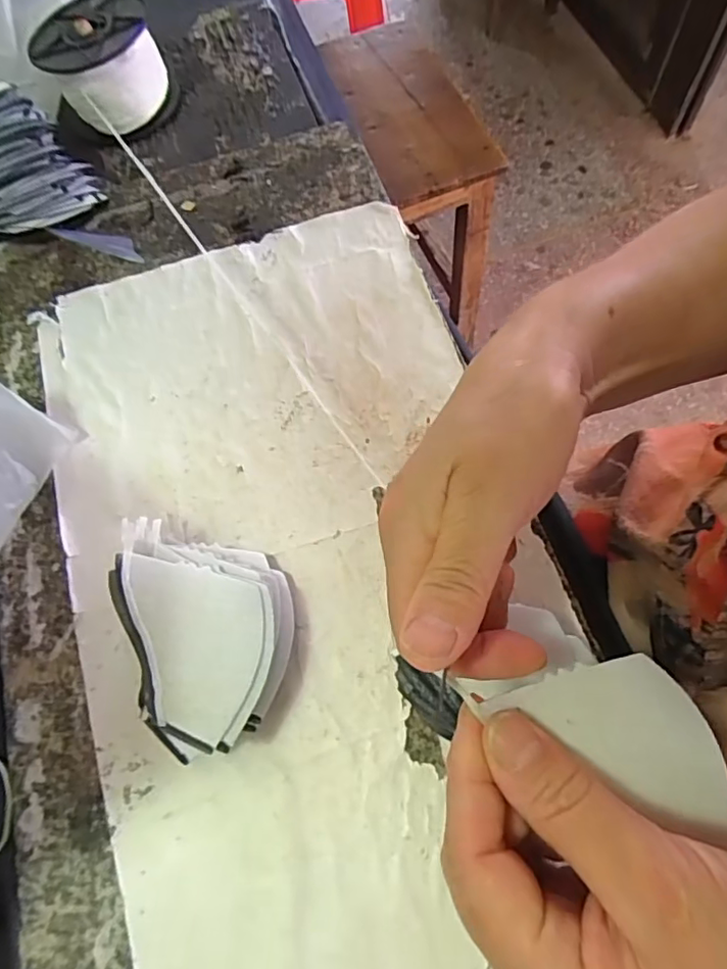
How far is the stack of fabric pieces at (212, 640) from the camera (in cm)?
28.8
